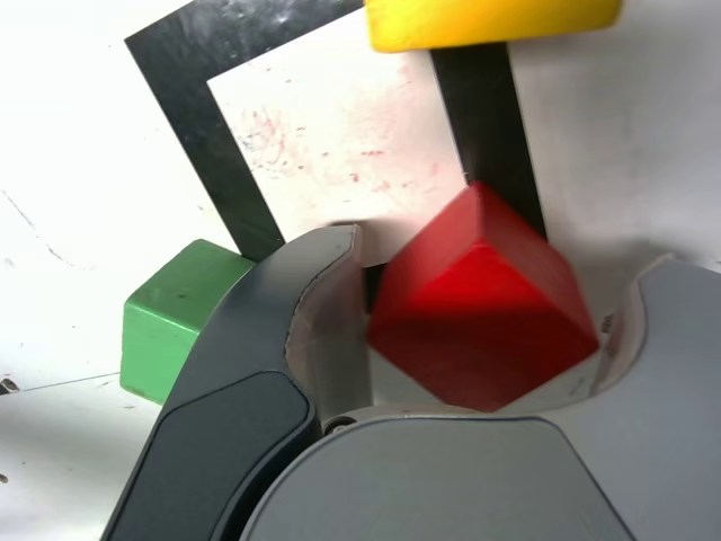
Depth reading at point (409, 158)? Report lengths in cm. Tell me briefly.

12.6 centimetres or so.

Would point (399, 441) be farther from the viewpoint than point (513, 291)? Write 1 for yes and 0 for no.

0

In terms of depth, which comes first from the camera: point (537, 174) or point (18, 422)? Tell me briefly.

Going with point (537, 174).

Could you estimate how far point (550, 140) is from the camera? Report lengths in cm. Answer in a sentence.

It's roughly 11.6 centimetres from the lens.

